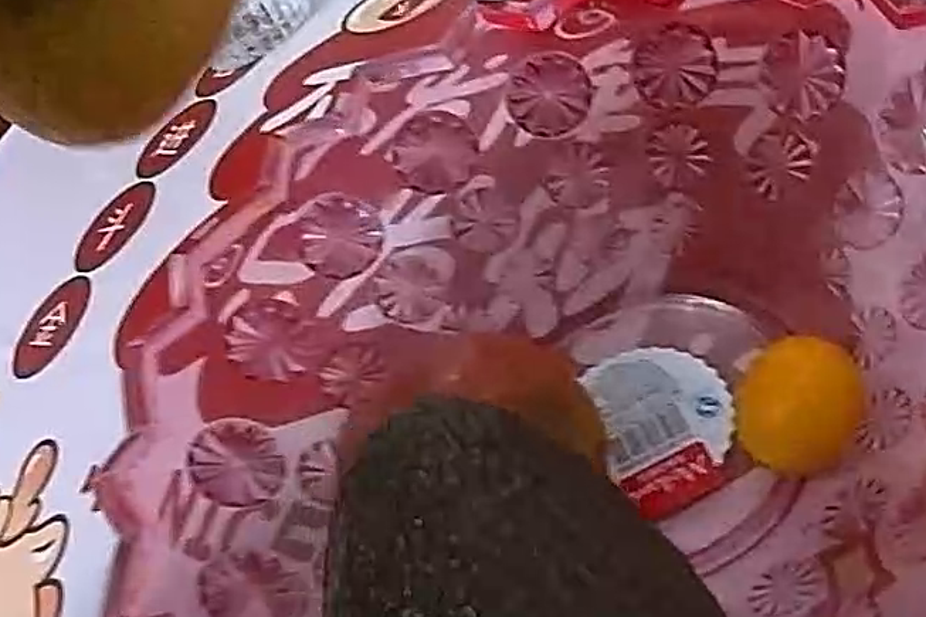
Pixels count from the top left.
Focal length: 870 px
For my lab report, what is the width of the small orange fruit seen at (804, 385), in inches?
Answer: 1.2
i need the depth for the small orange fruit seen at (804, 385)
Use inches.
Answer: 7.9
